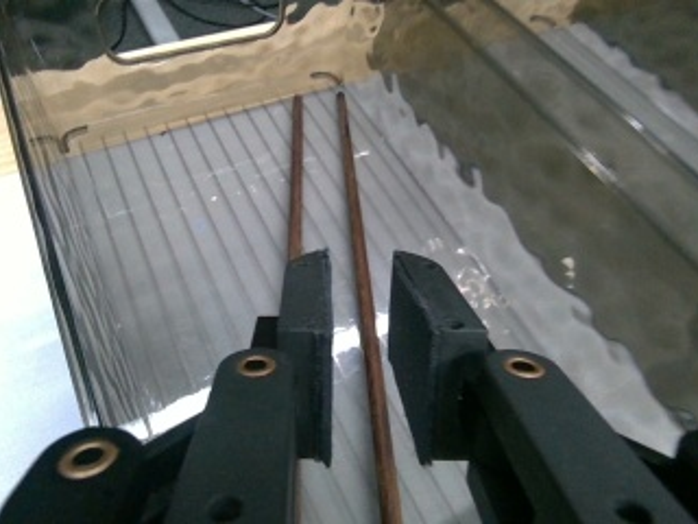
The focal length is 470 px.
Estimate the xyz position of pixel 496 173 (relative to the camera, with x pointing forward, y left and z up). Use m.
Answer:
(0.188, -0.057, 0.034)

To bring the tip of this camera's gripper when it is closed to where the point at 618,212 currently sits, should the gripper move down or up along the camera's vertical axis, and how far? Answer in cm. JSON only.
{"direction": "up", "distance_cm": 2.1}

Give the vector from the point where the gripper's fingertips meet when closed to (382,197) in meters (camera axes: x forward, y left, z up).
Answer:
(0.112, -0.013, 0.037)

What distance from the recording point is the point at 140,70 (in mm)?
215

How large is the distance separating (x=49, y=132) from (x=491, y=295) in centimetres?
20.5

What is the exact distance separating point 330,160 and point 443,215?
0.200ft

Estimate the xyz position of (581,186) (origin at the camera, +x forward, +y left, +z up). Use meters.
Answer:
(0.157, -0.074, 0.024)

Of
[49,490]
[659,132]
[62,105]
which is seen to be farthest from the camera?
[659,132]

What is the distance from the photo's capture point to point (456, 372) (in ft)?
0.249

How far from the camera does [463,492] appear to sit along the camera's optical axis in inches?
6.45

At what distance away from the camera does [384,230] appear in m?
0.216

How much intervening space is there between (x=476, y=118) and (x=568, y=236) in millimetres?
57

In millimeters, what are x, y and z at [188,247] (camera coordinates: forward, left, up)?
(195, 68, 6)

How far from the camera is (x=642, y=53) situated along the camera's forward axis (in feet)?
1.006

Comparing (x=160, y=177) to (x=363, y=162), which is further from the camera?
(x=363, y=162)

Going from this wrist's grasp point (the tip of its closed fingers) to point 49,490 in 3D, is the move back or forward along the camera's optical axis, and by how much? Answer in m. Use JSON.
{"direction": "back", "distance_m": 0.064}

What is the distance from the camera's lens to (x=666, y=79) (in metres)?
0.300

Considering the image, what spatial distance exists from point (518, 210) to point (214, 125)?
0.150 m

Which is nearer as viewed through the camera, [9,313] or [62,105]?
[9,313]

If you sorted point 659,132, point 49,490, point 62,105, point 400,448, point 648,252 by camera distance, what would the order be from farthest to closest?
1. point 659,132
2. point 62,105
3. point 400,448
4. point 648,252
5. point 49,490

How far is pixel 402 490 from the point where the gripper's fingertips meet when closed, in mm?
87

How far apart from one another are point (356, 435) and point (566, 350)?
9.4cm

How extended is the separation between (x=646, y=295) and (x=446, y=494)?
0.090 meters

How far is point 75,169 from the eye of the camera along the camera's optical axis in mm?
208

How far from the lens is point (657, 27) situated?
0.961 ft

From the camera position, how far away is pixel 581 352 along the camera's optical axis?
199 mm
